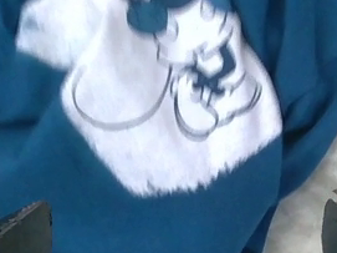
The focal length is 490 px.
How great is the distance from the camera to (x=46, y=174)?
0.252m

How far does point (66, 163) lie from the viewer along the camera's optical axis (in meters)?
0.247

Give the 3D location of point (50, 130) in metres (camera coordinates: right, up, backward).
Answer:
(-0.057, -0.002, -0.241)

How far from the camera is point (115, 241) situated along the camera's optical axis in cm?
26.3

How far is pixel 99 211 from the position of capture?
259 mm

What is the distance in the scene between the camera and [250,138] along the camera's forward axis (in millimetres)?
235

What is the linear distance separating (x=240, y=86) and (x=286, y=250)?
4.39 inches

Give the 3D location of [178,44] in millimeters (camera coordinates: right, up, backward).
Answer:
(5, 40, -241)

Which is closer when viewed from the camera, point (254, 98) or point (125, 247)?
point (254, 98)

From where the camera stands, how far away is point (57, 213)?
0.872ft

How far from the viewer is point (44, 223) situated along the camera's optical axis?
14.5 cm

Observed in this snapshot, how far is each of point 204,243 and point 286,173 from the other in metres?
0.062

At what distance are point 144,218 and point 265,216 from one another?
73mm

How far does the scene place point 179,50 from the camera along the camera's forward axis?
9.48 inches

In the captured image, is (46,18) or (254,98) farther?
(46,18)

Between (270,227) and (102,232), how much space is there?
100mm

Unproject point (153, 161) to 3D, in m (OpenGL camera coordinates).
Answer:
(-0.007, -0.017, -0.232)

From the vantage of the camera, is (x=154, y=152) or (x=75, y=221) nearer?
(x=154, y=152)

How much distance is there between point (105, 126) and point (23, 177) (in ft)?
0.190

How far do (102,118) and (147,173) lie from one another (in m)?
0.033

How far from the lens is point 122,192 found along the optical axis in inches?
9.73
